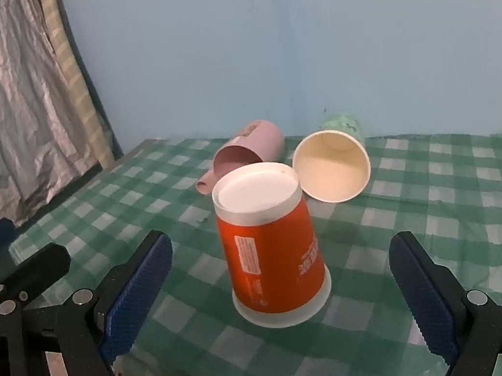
**Question:** The orange cup at (272, 253) and the green-patterned paper cup at (335, 159): which is further from the camera?
**Answer:** green-patterned paper cup

**Question:** To pick up the orange cup at (272, 253), how wide is it across in centimetres? Digits only.
**Answer:** 6.3

**Question:** Please estimate how far the green-patterned paper cup at (335, 159) lies from the orange cup at (272, 253). I need it in centimetres. Digits only.
**Answer:** 21.7

